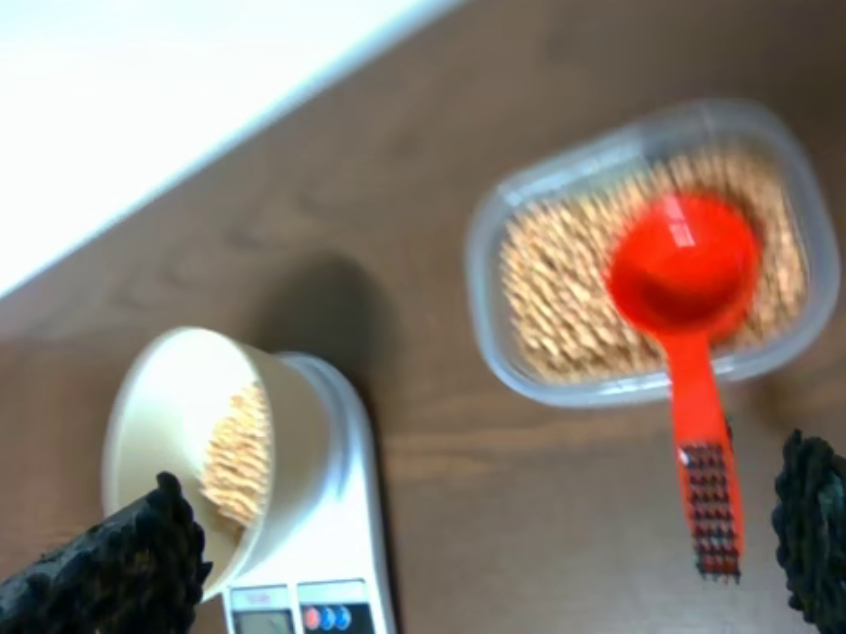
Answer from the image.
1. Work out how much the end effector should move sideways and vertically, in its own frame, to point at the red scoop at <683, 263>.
0.097 metres to the right, 0.022 metres down.
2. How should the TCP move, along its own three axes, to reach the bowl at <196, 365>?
0.191 metres to the left, 0.137 metres down, 0.282 metres forward.
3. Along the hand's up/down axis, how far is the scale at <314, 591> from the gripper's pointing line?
0.272 metres down.
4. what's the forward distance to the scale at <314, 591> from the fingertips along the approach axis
0.209 metres.
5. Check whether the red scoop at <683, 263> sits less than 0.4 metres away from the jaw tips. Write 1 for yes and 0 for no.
1
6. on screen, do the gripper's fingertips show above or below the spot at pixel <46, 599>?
Above.
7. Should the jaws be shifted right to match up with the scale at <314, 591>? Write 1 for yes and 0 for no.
0
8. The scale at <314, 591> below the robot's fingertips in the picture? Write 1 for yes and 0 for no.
1.
